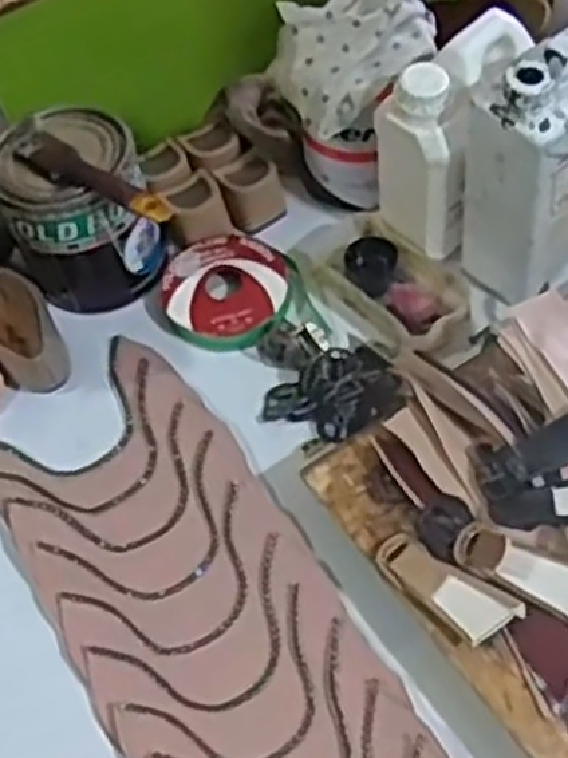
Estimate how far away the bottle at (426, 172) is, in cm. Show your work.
Opposite edges: (433, 61), (424, 254)
Real size ≈ 14.3 cm
Apparent size = sqrt((433 - 424)^2 + (254 - 61)^2) = 193 px
Focal length ≈ 1040 px
Depth = focal length * real size / apparent size = 1040 * 14.3 / 193 = 77.1 cm
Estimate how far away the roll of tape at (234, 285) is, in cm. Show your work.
Opposite edges: (159, 290), (293, 290)
Real size ≈ 10.6 cm
Apparent size = 293 - 159 = 134 px
Depth = focal length * real size / apparent size = 1040 * 10.6 / 134 = 82.3 cm
